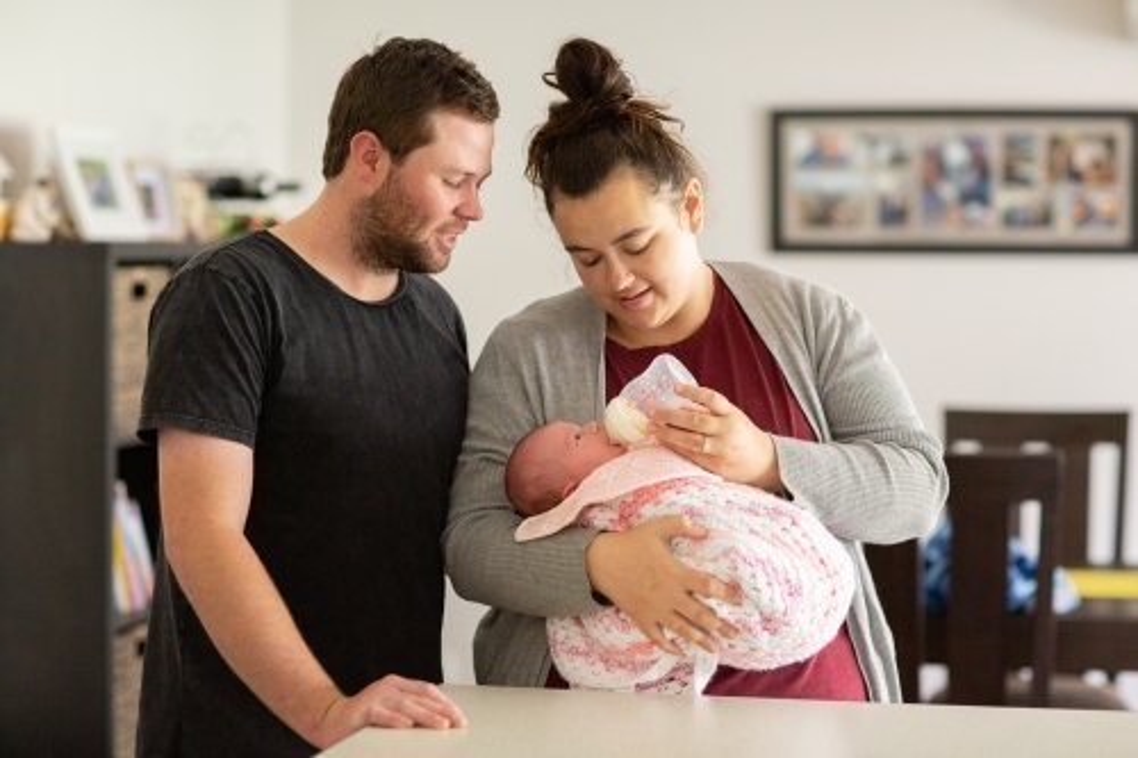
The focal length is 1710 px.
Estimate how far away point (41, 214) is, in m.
3.785
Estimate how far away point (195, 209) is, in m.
4.508
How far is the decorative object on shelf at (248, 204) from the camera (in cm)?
472.7
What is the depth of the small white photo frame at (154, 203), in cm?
439.5
